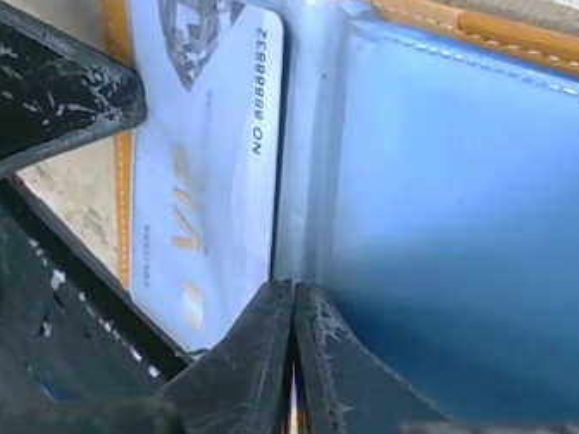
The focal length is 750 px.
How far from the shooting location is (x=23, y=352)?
301 mm

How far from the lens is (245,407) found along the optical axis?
0.084 m

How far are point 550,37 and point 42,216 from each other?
20.6 cm

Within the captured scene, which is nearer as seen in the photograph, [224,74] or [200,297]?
[224,74]

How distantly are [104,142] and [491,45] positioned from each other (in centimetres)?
12.6

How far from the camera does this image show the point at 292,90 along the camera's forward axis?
139mm

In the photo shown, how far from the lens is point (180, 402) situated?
8.6 centimetres

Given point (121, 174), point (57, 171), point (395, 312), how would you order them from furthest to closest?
point (57, 171) → point (121, 174) → point (395, 312)

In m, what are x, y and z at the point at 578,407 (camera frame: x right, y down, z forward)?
(0.044, 0.029, 0.116)

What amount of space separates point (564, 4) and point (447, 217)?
0.038 m

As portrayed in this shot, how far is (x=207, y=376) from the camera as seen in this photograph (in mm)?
93

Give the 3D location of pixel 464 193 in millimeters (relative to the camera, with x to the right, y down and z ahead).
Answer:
(28, -4, 119)

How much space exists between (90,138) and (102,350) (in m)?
0.106

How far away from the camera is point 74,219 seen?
0.241 m

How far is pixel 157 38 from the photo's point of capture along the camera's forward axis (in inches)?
6.44

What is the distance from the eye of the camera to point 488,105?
11.2 cm

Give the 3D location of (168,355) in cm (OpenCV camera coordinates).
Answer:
(-3.7, 4.2, 23.3)

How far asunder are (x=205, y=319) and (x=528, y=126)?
10.1 cm

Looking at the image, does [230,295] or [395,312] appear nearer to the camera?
[395,312]

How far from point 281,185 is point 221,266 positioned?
31mm

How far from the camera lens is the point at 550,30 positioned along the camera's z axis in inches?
4.27

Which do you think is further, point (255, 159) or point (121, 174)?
point (121, 174)

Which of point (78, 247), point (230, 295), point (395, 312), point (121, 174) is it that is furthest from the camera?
point (78, 247)
